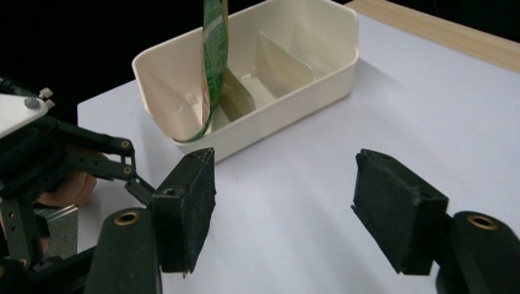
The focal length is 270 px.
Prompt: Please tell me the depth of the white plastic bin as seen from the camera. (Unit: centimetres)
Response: 29.8

